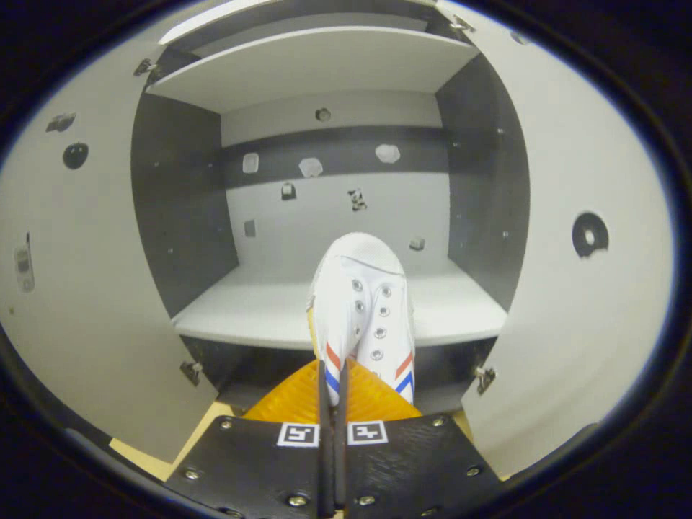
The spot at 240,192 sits 18 in from the camera.
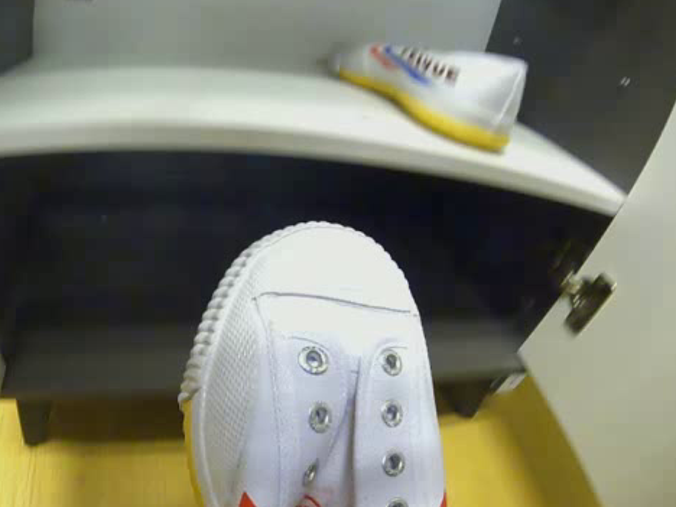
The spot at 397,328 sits 6 in from the camera.
